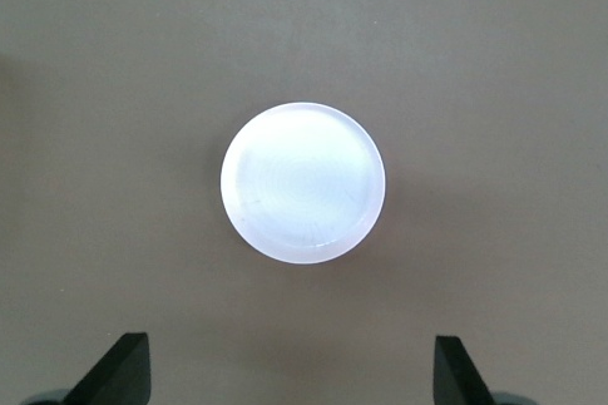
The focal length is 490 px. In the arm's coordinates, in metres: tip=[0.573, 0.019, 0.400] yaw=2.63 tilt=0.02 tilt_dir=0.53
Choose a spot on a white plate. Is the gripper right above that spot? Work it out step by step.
White plate: pixel (302, 178)
Where the gripper would land: (320, 176)
Gap right in the picture ≈ -0.020 m
Gap up in the picture ≈ -0.002 m
Picture right, in the arm's axes = (cos(yaw), sin(yaw)) = (cos(2.63), sin(2.63)) = (-0.872, 0.490)
Picture up, in the arm's axes = (-sin(yaw), cos(yaw)) = (-0.490, -0.872)
Move = gap right * picture right + gap up * picture up = -0.020 * (-0.872, 0.490) + (-0.002) * (-0.490, -0.872) = (0.018, -0.008) m
Target = tip + move = (0.573, 0.019) + (0.018, -0.008) = (0.591, 0.011) m
Length of the move = sqrt(0.018^2 + (-0.008)^2) = 0.01970 m
Lined up (within 0.02 m)? 0.01970 < 0.02, so yes
